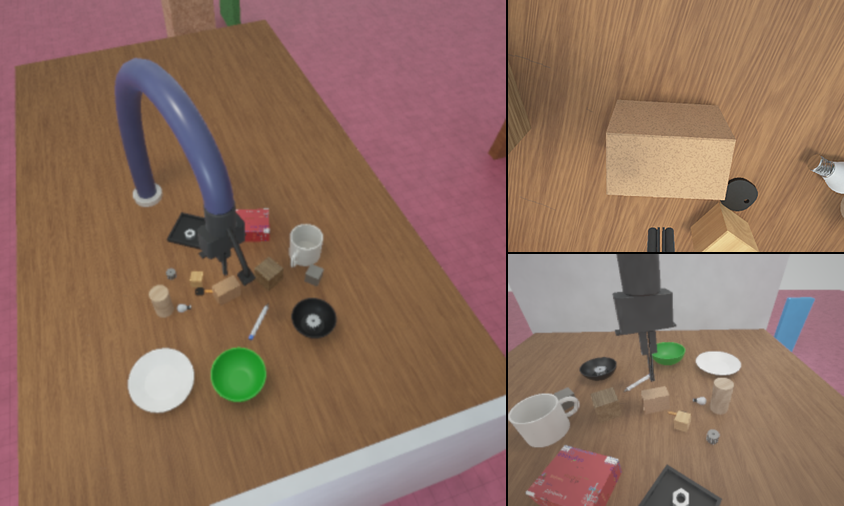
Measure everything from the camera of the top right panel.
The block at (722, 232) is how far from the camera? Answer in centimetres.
Its depth is about 20.8 cm.
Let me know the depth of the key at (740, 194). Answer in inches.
Around 9.0 in.
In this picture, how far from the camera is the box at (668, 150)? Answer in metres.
It's about 0.156 m away.
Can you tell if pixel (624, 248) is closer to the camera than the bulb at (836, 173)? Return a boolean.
false
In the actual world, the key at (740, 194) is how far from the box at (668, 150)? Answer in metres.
My estimate is 0.095 m.
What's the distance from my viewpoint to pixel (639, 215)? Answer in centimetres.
Maybe 23.5 cm.
